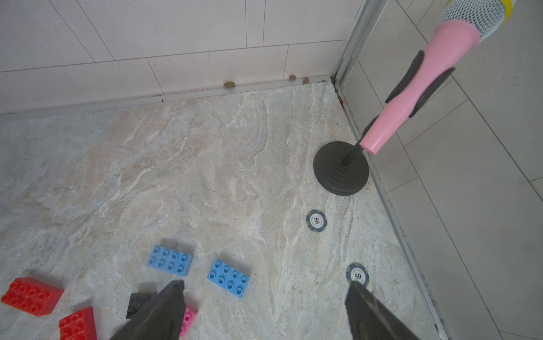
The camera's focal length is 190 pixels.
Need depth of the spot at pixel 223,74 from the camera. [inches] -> 18.4
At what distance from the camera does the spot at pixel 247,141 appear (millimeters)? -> 423
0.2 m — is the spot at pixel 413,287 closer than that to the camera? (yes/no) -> no
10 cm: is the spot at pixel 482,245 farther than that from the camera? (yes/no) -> yes
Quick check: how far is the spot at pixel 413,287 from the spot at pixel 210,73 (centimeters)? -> 58.3
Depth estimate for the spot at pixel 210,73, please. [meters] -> 0.458
